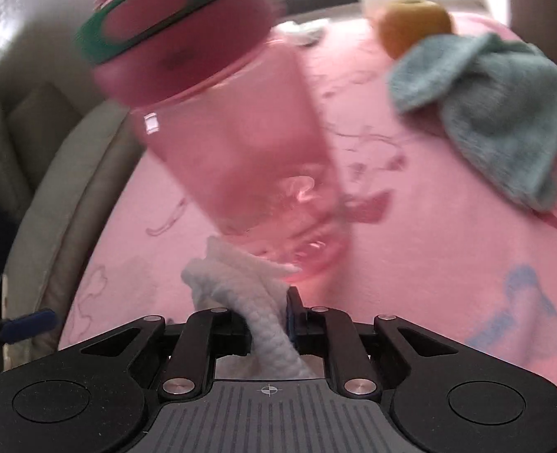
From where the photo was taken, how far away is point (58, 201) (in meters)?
0.34

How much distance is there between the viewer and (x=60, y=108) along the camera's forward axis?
0.53 m

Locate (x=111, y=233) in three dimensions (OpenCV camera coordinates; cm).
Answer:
(-16.8, 0.7, 27.9)

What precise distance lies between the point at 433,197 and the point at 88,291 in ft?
0.95

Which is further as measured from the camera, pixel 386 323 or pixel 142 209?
pixel 142 209

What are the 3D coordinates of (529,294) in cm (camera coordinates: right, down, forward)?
(13.3, 3.5, 12.0)

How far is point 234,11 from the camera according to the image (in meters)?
0.07

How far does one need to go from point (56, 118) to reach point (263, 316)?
704 millimetres

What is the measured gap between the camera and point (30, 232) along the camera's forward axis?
0.32 metres

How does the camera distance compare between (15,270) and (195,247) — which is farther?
(15,270)

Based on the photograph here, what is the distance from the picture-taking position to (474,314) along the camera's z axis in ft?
0.42

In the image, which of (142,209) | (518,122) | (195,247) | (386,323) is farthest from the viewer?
(142,209)

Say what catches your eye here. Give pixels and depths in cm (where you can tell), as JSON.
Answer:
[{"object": "bottle", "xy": [233, 148]}, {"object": "white cloth", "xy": [241, 281], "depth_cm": 11.0}, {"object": "blue-grey cloth", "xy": [506, 107], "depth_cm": 14.2}]

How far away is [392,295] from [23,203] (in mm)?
735

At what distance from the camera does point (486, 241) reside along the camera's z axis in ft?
0.48

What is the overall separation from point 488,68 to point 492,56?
0.01 meters

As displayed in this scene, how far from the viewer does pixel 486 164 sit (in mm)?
160

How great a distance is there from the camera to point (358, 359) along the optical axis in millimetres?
67
